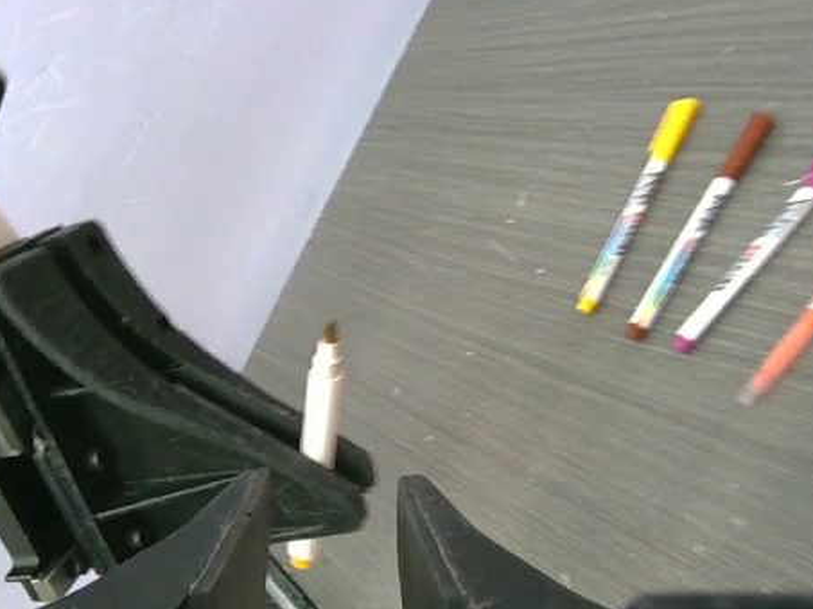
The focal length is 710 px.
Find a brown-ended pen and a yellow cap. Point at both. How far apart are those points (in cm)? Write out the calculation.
Brown-ended pen: at (760, 124), depth ≈ 37.9 cm
Yellow cap: at (677, 121), depth ≈ 41.9 cm
Difference across the image ≈ 3.2 cm
Depth difference = 41.9 - 37.9 = 4.0 cm
Distance = √(difference across the image² + depth difference²) = √(3.2² + 4.0²) = 5.1 cm
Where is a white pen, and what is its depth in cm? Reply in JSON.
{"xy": [325, 376], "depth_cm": 19.2}
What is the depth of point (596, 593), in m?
0.37
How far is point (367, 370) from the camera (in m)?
0.57
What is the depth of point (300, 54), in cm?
69.6
